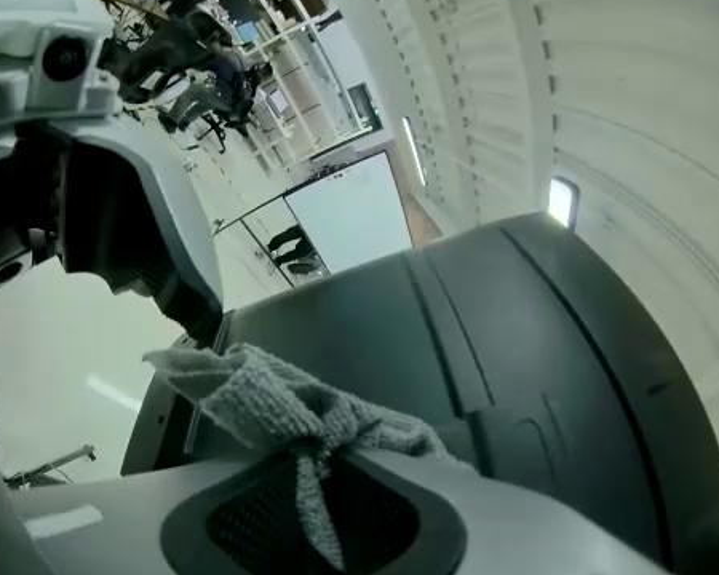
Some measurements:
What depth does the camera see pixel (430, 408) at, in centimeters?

Depth: 18.3 cm.

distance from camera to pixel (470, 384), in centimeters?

It's about 18.8 cm away.

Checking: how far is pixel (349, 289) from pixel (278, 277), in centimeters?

My estimate is 306.4 cm.

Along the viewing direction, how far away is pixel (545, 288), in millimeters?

About 237 mm from the camera.

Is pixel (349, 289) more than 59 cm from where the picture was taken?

No

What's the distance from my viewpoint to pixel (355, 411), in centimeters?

9.6 cm or so.

